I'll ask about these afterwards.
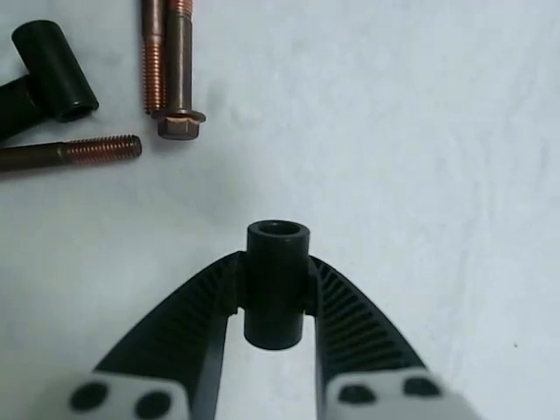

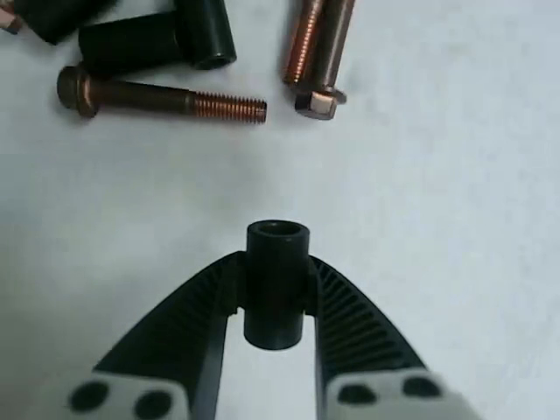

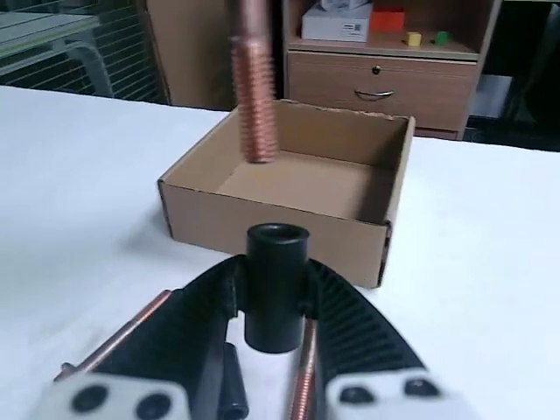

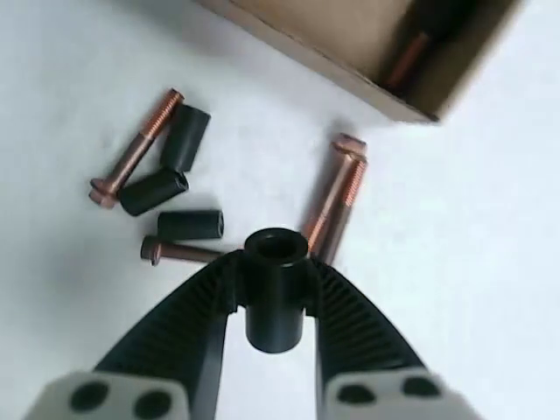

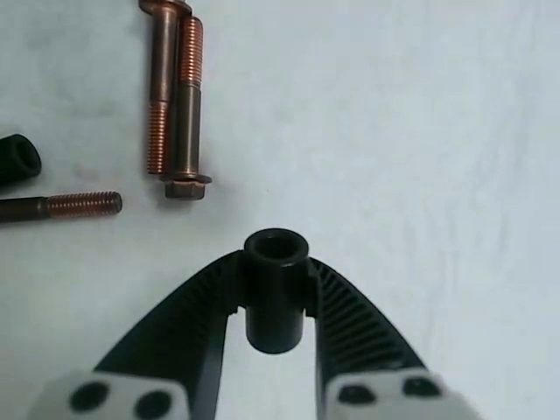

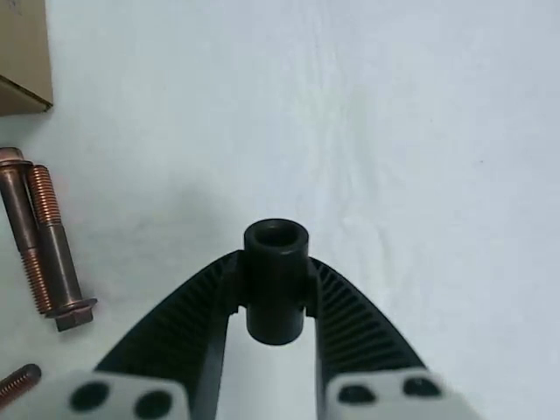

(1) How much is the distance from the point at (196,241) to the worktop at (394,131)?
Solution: 10.4 cm
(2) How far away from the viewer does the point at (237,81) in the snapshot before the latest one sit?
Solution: 16.8 cm
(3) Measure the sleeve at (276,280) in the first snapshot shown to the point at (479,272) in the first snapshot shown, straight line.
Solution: 9.7 cm
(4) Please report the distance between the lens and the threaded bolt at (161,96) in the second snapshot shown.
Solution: 14.5 cm
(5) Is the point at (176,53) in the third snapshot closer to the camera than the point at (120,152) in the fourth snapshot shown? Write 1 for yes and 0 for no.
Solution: 0
